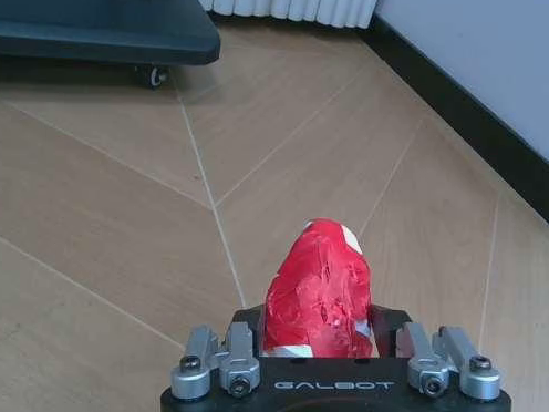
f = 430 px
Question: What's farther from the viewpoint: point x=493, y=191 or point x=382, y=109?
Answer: Point x=382, y=109

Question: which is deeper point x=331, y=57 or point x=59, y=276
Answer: Point x=331, y=57

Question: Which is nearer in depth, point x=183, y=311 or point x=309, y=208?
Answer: Point x=183, y=311

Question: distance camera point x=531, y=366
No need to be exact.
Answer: 0.37 m

